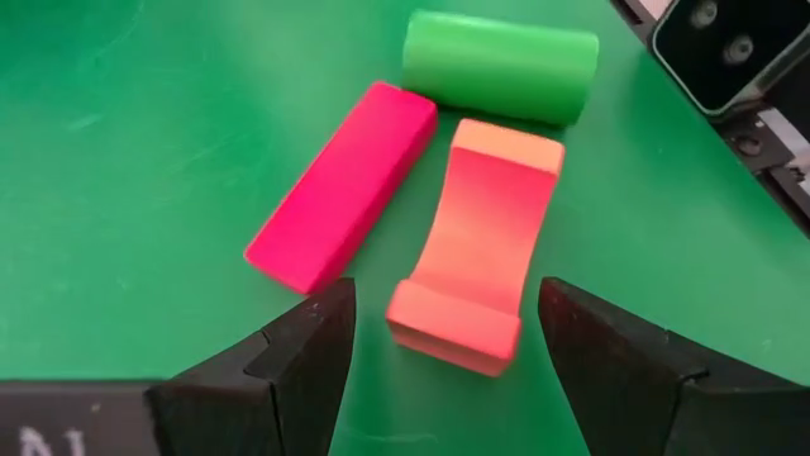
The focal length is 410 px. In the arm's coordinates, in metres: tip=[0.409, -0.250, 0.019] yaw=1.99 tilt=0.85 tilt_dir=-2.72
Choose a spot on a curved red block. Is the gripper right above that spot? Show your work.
Curved red block: at (475, 241)
Going straight down, the gripper lands at: (446, 303)
Offset right in the image ≈ 0.008 m
Offset up in the image ≈ 0.014 m
Image right, in the arm's axes = (cos(yaw), sin(yaw)) = (cos(1.99), sin(1.99)) = (-0.407, 0.913)
Image up, in the arm's axes = (-sin(yaw), cos(yaw)) = (-0.913, -0.407)
Move = offset right * image right + offset up * image up = 0.008 * (-0.407, 0.913) + 0.014 * (-0.913, -0.407) = (-0.016, 0.002) m
Target = tip + move = (0.409, -0.250) + (-0.016, 0.002) = (0.393, -0.248) m
Length of the move = sqrt((-0.016)^2 + 0.002^2) = 0.016 m
Lined up (within 0.02 m)? 0.016 < 0.02, so yes
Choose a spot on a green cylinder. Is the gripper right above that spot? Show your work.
Green cylinder: at (500, 63)
Going straight down, the gripper lands at: (446, 303)
Offset right in the image ≈ 0.019 m
Offset up in the image ≈ 0.069 m
Image right, in the arm's axes = (cos(yaw), sin(yaw)) = (cos(1.99), sin(1.99)) = (-0.407, 0.913)
Image up, in the arm's axes = (-sin(yaw), cos(yaw)) = (-0.913, -0.407)
Move = offset right * image right + offset up * image up = 0.019 * (-0.407, 0.913) + 0.069 * (-0.913, -0.407) = (-0.071, -0.011) m
Target = tip + move = (0.409, -0.250) + (-0.071, -0.011) = (0.338, -0.261) m
Length of the move = sqrt((-0.071)^2 + (-0.011)^2) = 0.072 m
Lined up (within 0.02 m)? 0.072 >= 0.02, so no
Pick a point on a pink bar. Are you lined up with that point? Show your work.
Pink bar: at (346, 180)
Going straight down, the gripper lands at: (446, 303)
Offset right in the image ≈ -0.028 m
Offset up in the image ≈ 0.038 m
Image right, in the arm's axes = (cos(yaw), sin(yaw)) = (cos(1.99), sin(1.99)) = (-0.407, 0.913)
Image up, in the arm's axes = (-sin(yaw), cos(yaw)) = (-0.913, -0.407)
Move = offset right * image right + offset up * image up = -0.028 * (-0.407, 0.913) + 0.038 * (-0.913, -0.407) = (-0.023, -0.041) m
Target = tip + move = (0.409, -0.250) + (-0.023, -0.041) = (0.386, -0.291) m
Length of the move = sqrt((-0.023)^2 + (-0.041)^2) = 0.047 m
Lined up (within 0.02 m)? 0.047 >= 0.02, so no
